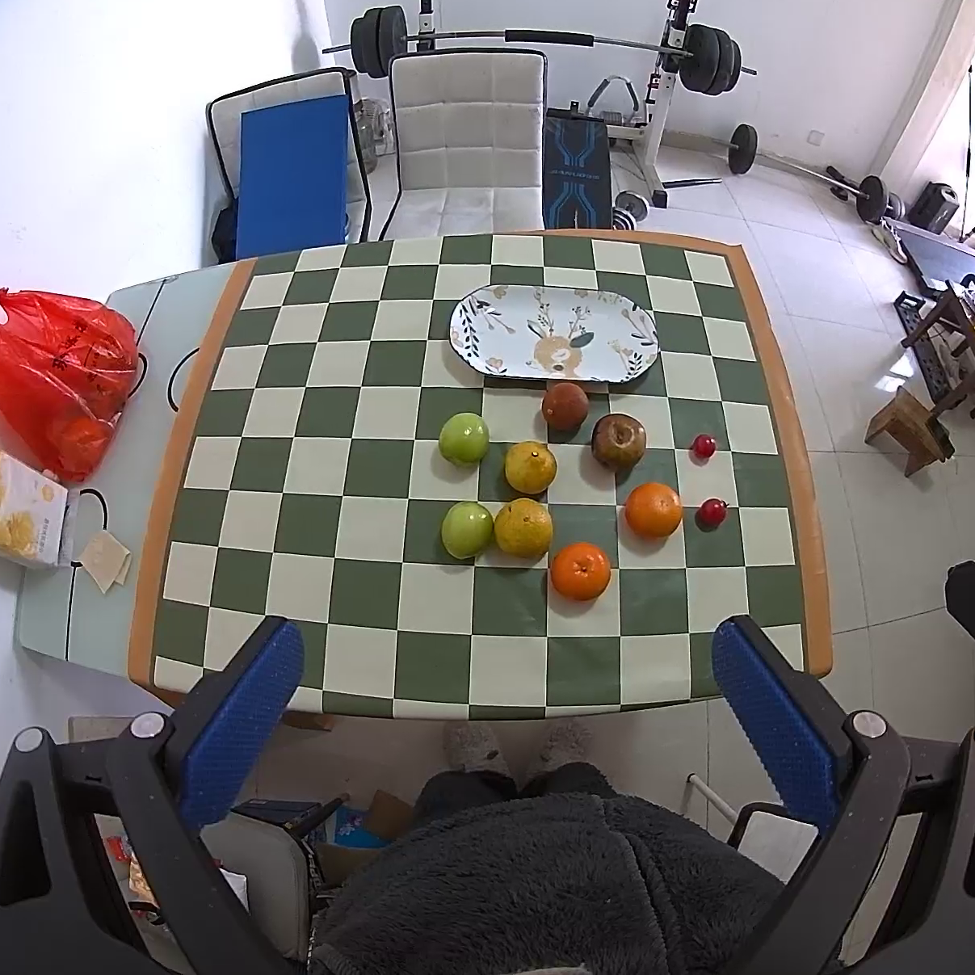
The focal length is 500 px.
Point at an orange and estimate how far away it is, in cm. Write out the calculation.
Position in the image: (582, 568)
Endpoints: (549, 571), (610, 571)
Size in the image = 610 - 549 = 61 px
True size: about 6.3 cm
Distance = focal length * true size / size in the image = 500 * 6.3 / 61 = 51.6 cm
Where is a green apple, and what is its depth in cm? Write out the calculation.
Position in the image: (464, 437)
Endpoints: (458, 464), (470, 413)
Size in the image = sqrt((470 - 458)^2 + (464 - 413)^2) = 52 px
True size: about 6.0 cm
Distance = focal length * true size / size in the image = 500 * 6.0 / 52 = 57.7 cm
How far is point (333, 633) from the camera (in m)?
0.50
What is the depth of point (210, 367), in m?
0.63
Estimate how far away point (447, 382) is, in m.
0.62
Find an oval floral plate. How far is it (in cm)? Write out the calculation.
Position in the image: (510, 331)
Endpoints: (449, 327), (657, 338)
Size in the image = sqrt((657 - 449)^2 + (338 - 327)^2) = 208 px
True size: about 28.0 cm
Distance = focal length * true size / size in the image = 500 * 28.0 / 208 = 67.3 cm
